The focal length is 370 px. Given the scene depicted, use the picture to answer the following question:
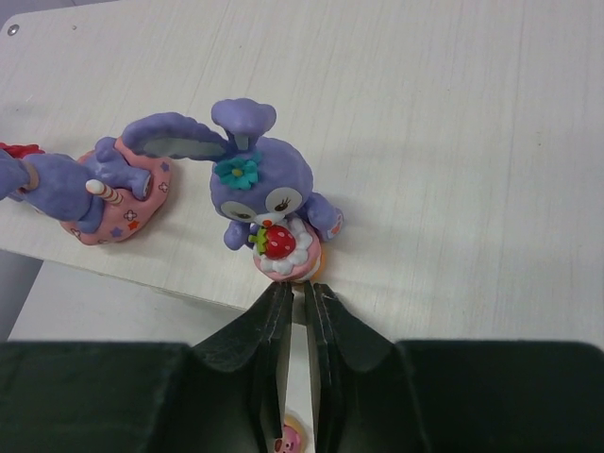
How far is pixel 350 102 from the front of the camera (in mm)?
180

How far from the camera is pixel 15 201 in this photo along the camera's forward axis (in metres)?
0.238

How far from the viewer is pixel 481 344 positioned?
33mm

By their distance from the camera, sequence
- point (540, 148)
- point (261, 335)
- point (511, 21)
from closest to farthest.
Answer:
point (261, 335) < point (540, 148) < point (511, 21)

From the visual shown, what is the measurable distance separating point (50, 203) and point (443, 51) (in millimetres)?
188

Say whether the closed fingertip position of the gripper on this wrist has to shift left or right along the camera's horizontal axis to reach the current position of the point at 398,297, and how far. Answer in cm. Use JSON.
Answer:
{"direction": "right", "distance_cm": 4.1}

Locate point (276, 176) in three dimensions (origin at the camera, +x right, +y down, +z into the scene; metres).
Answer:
(-0.008, -0.015, 0.120)

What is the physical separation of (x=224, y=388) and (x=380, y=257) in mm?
114

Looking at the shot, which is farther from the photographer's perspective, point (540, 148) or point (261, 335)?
point (540, 148)

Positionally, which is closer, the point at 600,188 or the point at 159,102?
the point at 600,188

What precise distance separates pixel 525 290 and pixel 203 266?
0.133 metres

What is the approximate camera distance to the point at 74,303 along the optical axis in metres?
0.644

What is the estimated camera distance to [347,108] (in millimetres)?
179

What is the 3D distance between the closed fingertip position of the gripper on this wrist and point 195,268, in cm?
5.4

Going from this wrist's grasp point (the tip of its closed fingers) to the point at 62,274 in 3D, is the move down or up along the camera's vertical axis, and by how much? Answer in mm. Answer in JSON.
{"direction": "down", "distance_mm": 71}

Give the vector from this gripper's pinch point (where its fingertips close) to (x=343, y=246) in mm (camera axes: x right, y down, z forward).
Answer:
(21, -10, 7)

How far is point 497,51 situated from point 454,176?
0.211ft

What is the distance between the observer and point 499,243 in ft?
0.450

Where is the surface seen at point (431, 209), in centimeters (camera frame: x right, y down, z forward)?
(5.3, -0.6, 15.0)

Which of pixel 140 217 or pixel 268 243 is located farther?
pixel 140 217

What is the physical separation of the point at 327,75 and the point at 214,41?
8.5 cm

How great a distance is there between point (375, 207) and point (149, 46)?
0.639 ft

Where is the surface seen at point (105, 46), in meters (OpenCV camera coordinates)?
(-0.140, -0.128, 0.263)

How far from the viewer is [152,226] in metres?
0.194

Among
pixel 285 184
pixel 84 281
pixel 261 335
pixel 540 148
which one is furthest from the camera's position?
pixel 84 281

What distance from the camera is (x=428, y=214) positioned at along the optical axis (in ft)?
0.490

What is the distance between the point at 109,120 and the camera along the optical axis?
9.22 inches
